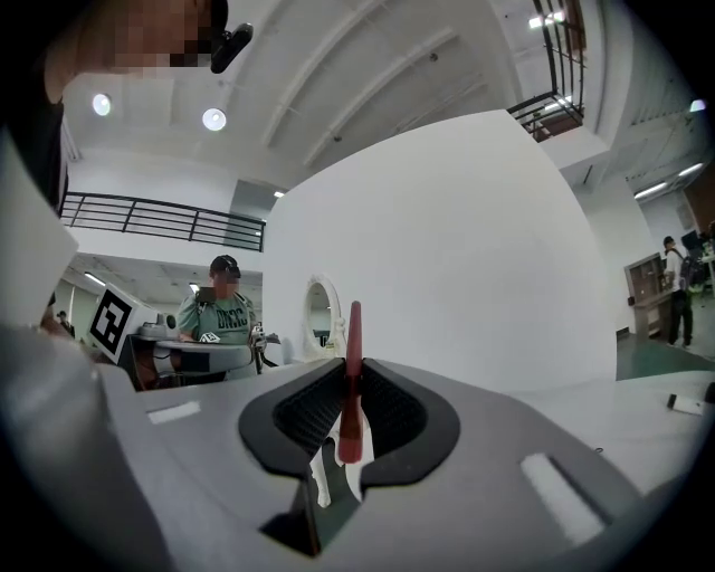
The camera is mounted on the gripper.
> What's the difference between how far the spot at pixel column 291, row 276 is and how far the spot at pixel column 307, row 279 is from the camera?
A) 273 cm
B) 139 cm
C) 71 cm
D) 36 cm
D)
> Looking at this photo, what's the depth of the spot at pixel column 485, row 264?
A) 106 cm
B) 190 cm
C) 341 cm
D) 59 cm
D)
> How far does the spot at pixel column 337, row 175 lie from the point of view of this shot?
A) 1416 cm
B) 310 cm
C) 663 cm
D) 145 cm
D)
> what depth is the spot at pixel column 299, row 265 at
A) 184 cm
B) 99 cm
A)
